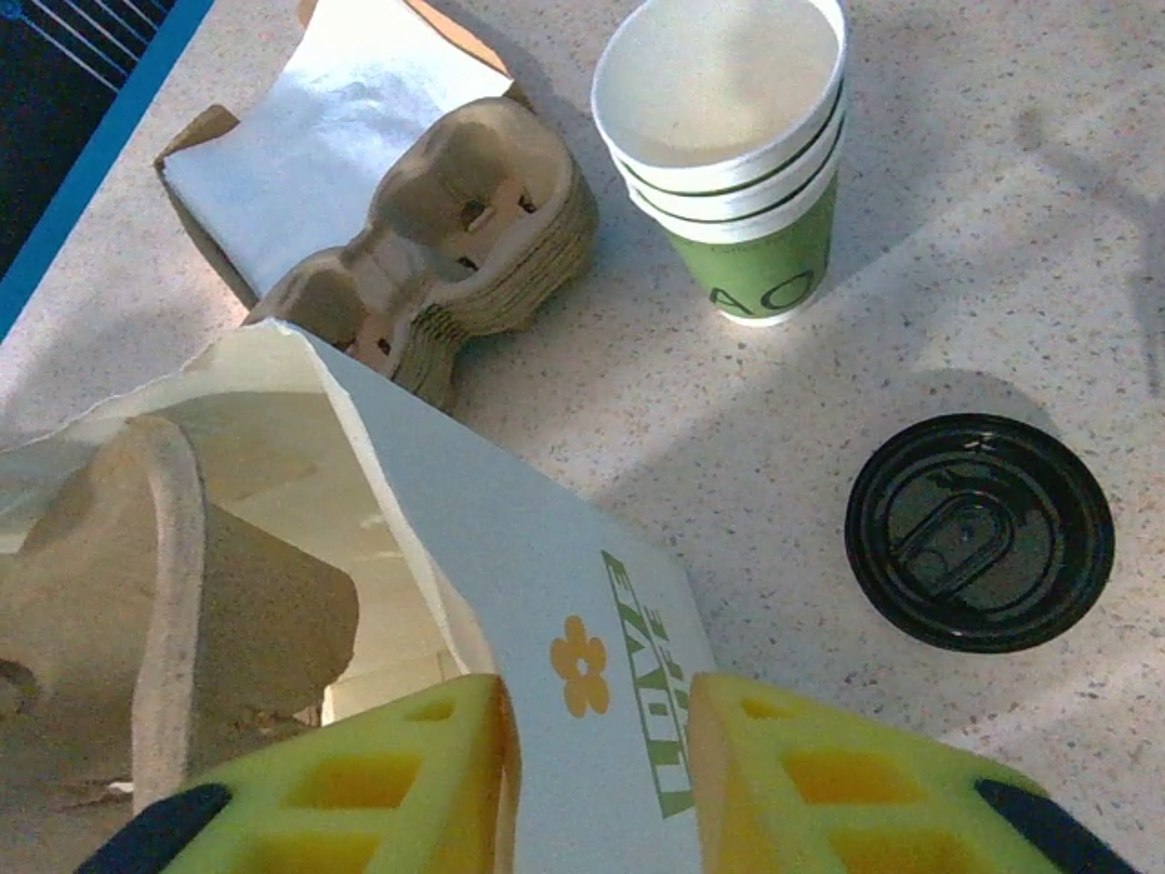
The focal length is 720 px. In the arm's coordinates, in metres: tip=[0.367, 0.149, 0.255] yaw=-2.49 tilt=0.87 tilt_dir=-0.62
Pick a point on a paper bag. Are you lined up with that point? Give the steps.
Paper bag: pixel (383, 477)
Going straight down, the gripper lands at: (778, 709)
Gap right in the image ≈ -0.032 m
Gap up in the image ≈ 0.033 m
Image right, in the arm's axes = (cos(yaw), sin(yaw)) = (cos(-2.49), sin(-2.49)) = (-0.795, -0.606)
Image up, in the arm's axes = (-sin(yaw), cos(yaw)) = (0.606, -0.795)
Move = gap right × image right + gap up × image up = -0.032 × (-0.795, -0.606) + 0.033 × (0.606, -0.795) = (0.045, -0.007) m
Goal = tip + move = (0.367, 0.149) + (0.045, -0.007) = (0.412, 0.142) m
Distance to move = √(0.045² + (-0.007)²) = 0.046 m
Lined up (within 0.02 m)? 0.046 ≥ 0.02, so no
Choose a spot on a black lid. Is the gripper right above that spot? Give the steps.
Black lid: pixel (980, 541)
Going straight down, the gripper lands at: (778, 709)
Gap right in the image ≈ 0.086 m
Gap up in the image ≈ 0.060 m
Image right, in the arm's axes = (cos(yaw), sin(yaw)) = (cos(-2.49), sin(-2.49)) = (-0.795, -0.606)
Image up, in the arm's axes = (-sin(yaw), cos(yaw)) = (0.606, -0.795)
Move = gap right × image right + gap up × image up = 0.086 × (-0.795, -0.606) + 0.060 × (0.606, -0.795) = (-0.032, -0.100) m
Goal = tip + move = (0.367, 0.149) + (-0.032, -0.100) = (0.335, 0.049) m
Distance to move = √((-0.032)² + (-0.100)²) = 0.105 m
Lined up (within 0.02 m)? 0.105 ≥ 0.02, so no
